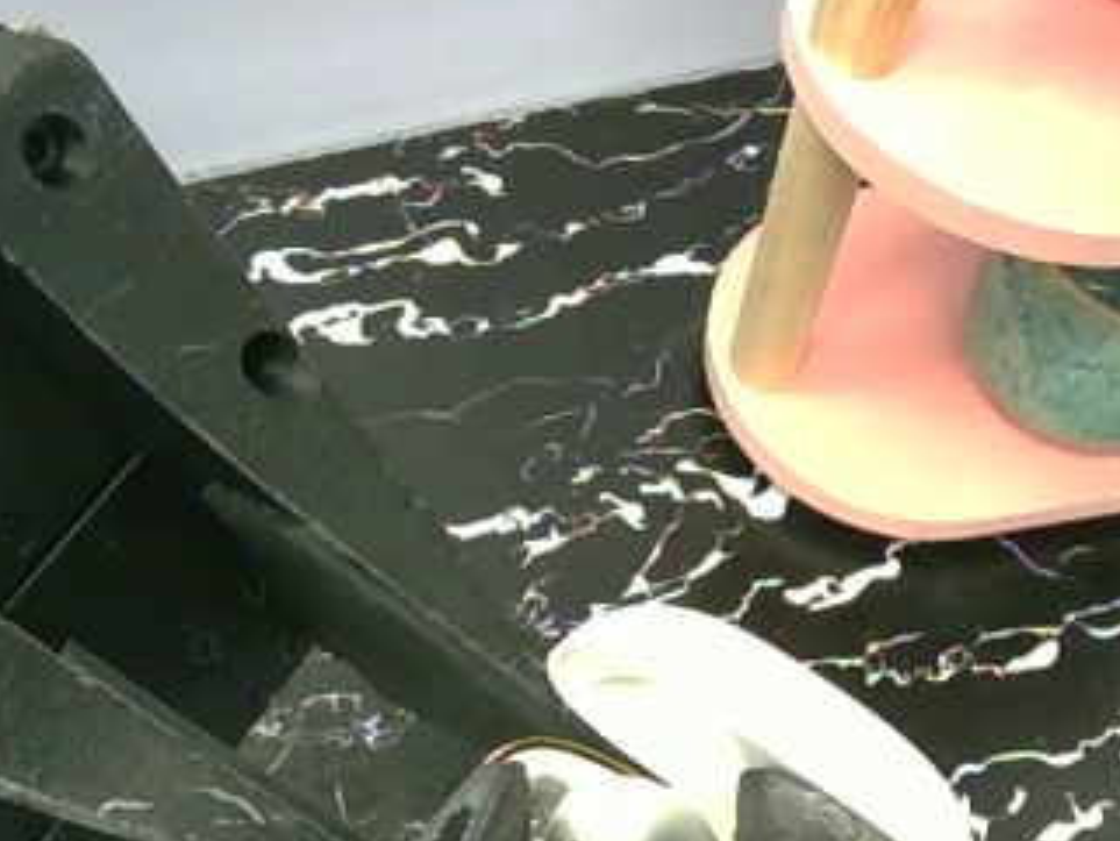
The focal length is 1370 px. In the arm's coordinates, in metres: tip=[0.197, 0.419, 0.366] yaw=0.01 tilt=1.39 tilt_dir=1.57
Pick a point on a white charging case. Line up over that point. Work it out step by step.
White charging case: pixel (692, 699)
Going straight down, the gripper lands at: (625, 790)
Offset right in the picture ≈ 0.006 m
Offset up in the picture ≈ 0.008 m
Picture right, in the arm's axes = (cos(yaw), sin(yaw)) = (cos(0.01), sin(0.01)) = (1.000, 0.010)
Picture up, in the arm's axes = (-sin(yaw), cos(yaw)) = (-0.010, 1.000)
Move = offset right × picture right + offset up × picture up = 0.006 × (1.000, 0.010) + 0.008 × (-0.010, 1.000) = (0.006, 0.008) m
New position = tip + move = (0.197, 0.419) + (0.006, 0.008) = (0.203, 0.427) m
Length of the move = √(0.006² + 0.008²) = 0.010 m
Lined up already (within 0.02 m)? 0.010 < 0.02, so yes
